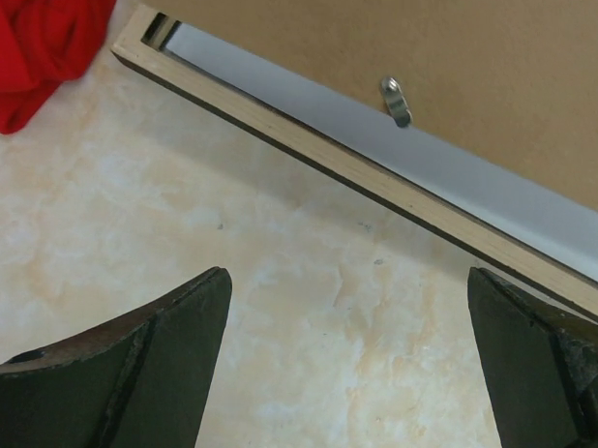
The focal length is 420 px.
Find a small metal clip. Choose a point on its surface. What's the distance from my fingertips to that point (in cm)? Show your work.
Where the fingertips would meet: pixel (347, 279), depth: about 14.9 cm
Small metal clip: pixel (390, 87), depth: about 17.5 cm
Forward = object depth - fingertip depth = 17.5 - 14.9 = 2.6 cm
Right of the fingertips: about 1.8 cm
Down from the fingertips: about -7.7 cm
Distance = sqrt(forward^2 + right^2 + down^2) = sqrt(2.6^2 + 1.8^2 + (-7.7)^2) = 8.3 cm
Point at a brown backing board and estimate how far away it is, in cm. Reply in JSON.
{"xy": [586, 87], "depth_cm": 15.6}
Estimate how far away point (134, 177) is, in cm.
28.3
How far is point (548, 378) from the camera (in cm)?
8.9
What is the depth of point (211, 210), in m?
0.283
